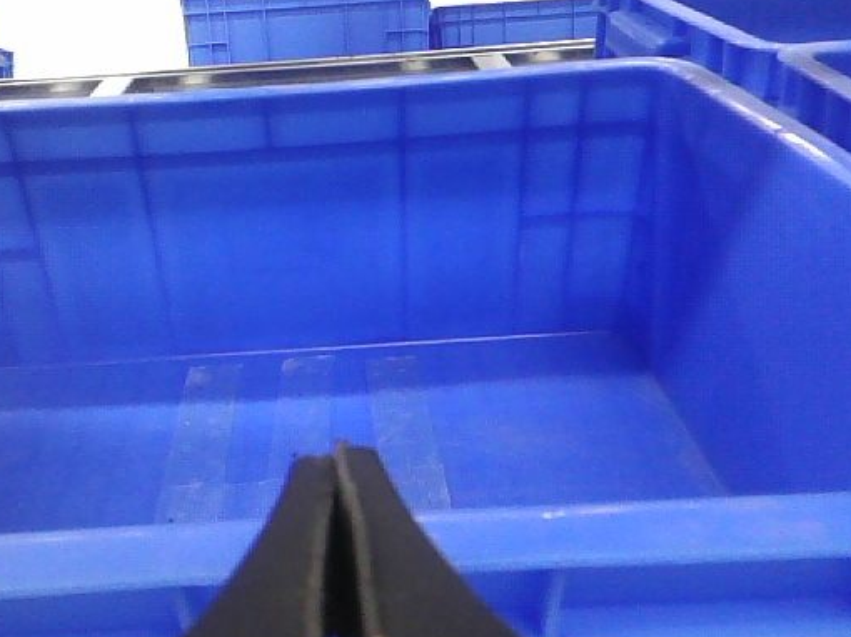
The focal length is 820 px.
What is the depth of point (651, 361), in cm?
45.3
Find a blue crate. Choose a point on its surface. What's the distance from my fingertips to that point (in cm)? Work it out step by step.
Where the fingertips would meet: pixel (341, 514), depth ≈ 11.7 cm
Blue crate: pixel (361, 17), depth ≈ 145.2 cm
Ahead = object depth - fingertip depth = 145.2 - 11.7 = 133.5 cm
Right of the fingertips ≈ 6.9 cm
Down from the fingertips ≈ -51.1 cm
Total distance = √(ahead² + right² + down²) = √(133.5² + 6.9² + (-51.1)²) = 143.1 cm
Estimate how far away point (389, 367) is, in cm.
47.1
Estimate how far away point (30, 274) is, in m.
0.47
